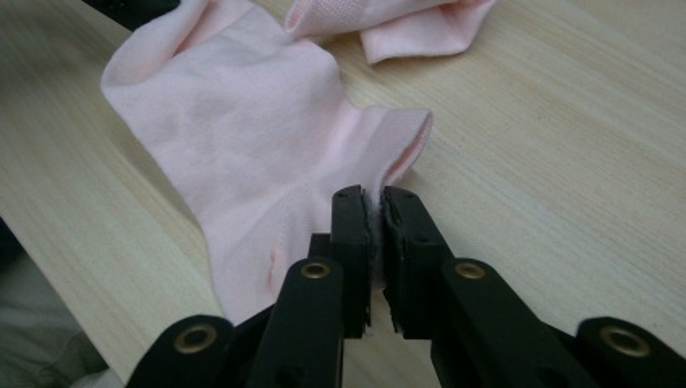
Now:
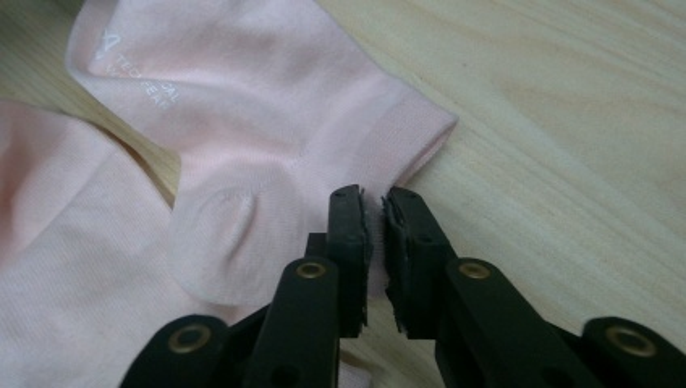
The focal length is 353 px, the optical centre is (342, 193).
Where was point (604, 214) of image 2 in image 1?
[638, 66]
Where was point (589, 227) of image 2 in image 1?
[626, 74]
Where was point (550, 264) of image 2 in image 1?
[595, 97]
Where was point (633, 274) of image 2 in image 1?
[663, 105]
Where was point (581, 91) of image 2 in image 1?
out of view
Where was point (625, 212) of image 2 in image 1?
[655, 65]
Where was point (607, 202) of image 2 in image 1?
[640, 59]
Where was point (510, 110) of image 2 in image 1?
[560, 0]
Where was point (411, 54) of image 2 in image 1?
out of view
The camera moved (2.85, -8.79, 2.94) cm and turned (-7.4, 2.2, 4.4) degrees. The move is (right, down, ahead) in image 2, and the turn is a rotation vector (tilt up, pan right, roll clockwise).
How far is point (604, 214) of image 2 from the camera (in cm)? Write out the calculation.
In image 1: (638, 66)
Lens distortion: small
Without the rotation = (638, 66) rotated by (7.4, -2.2, -4.4) degrees = (620, -6)
Parallax in y = -6 − 214 = -220 px
Pixels from centre = -6 − 193 = -199 px
Depth = (focal length × move down − pixels from centre × move ahead) / parallax = (353 × (-8.79) − (-199) × 2.94) / (-220) = (-3102.87 − (-585.06)) / (-220) = -2517.81 / (-220) = 11.4 cm
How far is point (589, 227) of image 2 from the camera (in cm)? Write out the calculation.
In image 1: (626, 74)
Lens distortion: small
Without the rotation = (626, 74) rotated by (7.4, -2.2, -4.4) degrees = (608, 3)
Parallax in y = 3 − 227 = -224 px
Pixels from centre = 3 − 193 = -190 px
Depth = (focal length × move down − pixels from centre × move ahead) / parallax = (353 × (-8.79) − (-190) × 2.94) / (-224) = (-3102.87 − (-558.6)) / (-224) = -2544.27 / (-224) = 11.4 cm
